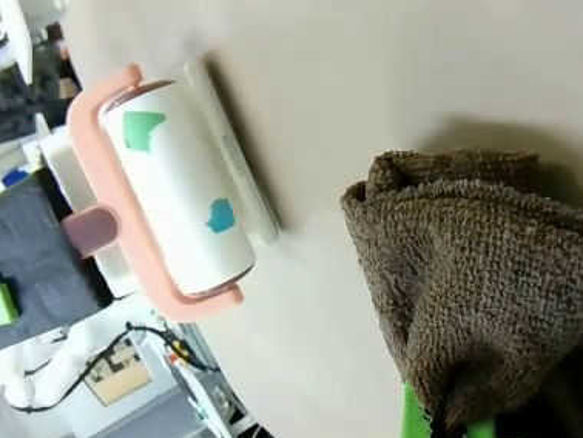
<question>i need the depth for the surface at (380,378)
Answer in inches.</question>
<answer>In camera coordinates, the surface at (380,378) has a depth of 11.4 in.</answer>
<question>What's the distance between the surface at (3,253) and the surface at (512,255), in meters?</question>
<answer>The distance from the surface at (3,253) to the surface at (512,255) is 0.262 m.</answer>
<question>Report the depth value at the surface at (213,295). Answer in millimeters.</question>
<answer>The z-distance from the camera to the surface at (213,295) is 279 mm.</answer>
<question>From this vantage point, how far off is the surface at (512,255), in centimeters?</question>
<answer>The camera sees the surface at (512,255) at a depth of 10.8 cm.</answer>
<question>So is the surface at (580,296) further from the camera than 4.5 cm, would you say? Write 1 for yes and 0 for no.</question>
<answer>1</answer>
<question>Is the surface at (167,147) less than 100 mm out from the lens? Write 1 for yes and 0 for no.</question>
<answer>0</answer>
